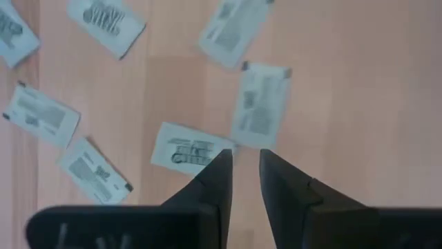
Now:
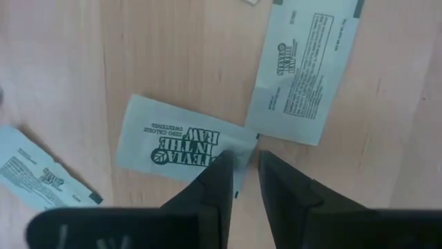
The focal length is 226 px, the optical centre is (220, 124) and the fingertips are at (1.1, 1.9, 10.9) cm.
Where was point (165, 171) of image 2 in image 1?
[179, 167]
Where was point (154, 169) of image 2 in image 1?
[173, 166]
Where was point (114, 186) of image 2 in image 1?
[143, 178]
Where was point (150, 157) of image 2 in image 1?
[171, 158]
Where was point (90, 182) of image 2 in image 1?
[127, 175]
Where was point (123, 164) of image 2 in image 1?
[154, 163]
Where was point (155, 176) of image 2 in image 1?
[173, 171]
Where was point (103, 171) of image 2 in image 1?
[138, 169]
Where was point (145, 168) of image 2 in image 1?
[167, 165]
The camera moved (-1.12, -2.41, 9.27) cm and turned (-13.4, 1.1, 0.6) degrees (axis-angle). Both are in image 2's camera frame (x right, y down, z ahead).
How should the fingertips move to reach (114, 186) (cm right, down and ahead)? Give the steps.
Same point in image 1: (143, 178)
Lens distortion: small
Corrected for the turn = (143, 178) rotated by (13.4, -1.1, -0.6) degrees = (141, 125)
Shift in y = 125 - 186 = -61 px
Pixels from centre = 125 - 124 = 1 px
Depth = (focal length * move down - pixels from centre * move ahead) / shift = (226 * (-2.41) - 1 * 9.27) / (-61) = (-544.66 - 9.27) / (-61) = -553.93 / (-61) = 9.1 cm
Right of the camera = (x - centre x) * depth / focal length = (114 - 220) * 9.1 / 226 = -4.3 cm
Down from the camera = (y - centre y) * depth / focal length = (186 - 124) * 9.1 / 226 = 2.5 cm
From the fingertips = (right, down, depth) - fingertips = (-4.3, 2.5, 9.1) - (1.1, 1.9, 10.9) = (-5.4, 0.6, -1.8) cm
Would closing now pinch that exact spot? no
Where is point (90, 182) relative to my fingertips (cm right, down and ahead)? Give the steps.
Same point in image 1: (127, 175)
Lens distortion: small
Corrected for the turn = (127, 175) rotated by (13.4, -1.1, -0.6) degrees = (125, 122)
Shift in y = 122 - 182 = -60 px
Pixels from centre = 122 - 124 = -2 px
Depth = (focal length * move down - pixels from centre * move ahead) / shift = (226 * (-2.41) - (-2) * 9.27) / (-60) = (-544.66 - (-18.54)) / (-60) = -526.12 / (-60) = 8.8 cm
Right of the camera = (x - centre x) * depth / focal length = (90 - 220) * 8.8 / 226 = -5.1 cm
Down from the camera = (y - centre y) * depth / focal length = (182 - 124) * 8.8 / 226 = 2.3 cm
From the fingertips = (right, down, depth) - fingertips = (-5.1, 2.3, 8.8) - (1.1, 1.9, 10.9) = (-6.2, 0.4, -2.1) cm
Would closing now pinch that exact spot? no
